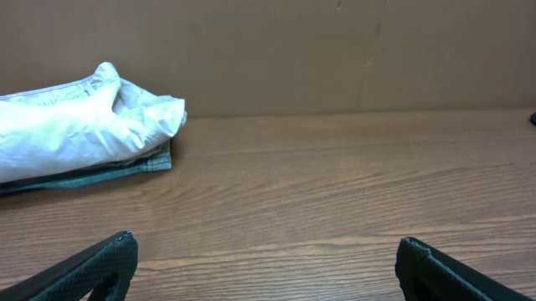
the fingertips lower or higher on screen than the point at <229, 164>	lower
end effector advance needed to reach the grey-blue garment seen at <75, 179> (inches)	9.8
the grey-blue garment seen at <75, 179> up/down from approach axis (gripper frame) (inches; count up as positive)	-5.0
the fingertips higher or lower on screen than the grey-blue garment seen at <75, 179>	lower
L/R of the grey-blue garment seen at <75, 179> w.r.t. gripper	left
